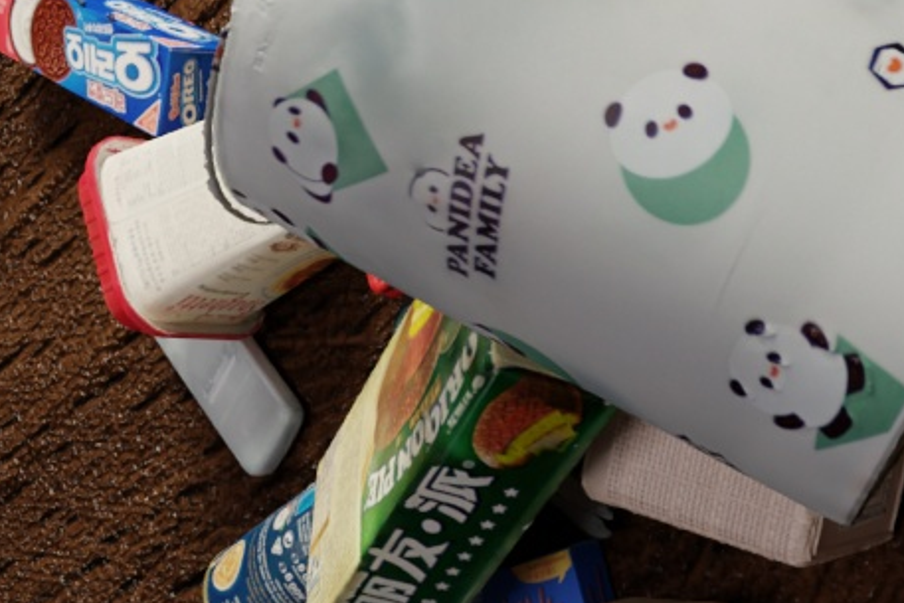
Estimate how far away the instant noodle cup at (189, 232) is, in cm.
99.2
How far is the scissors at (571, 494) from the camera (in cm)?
90.0
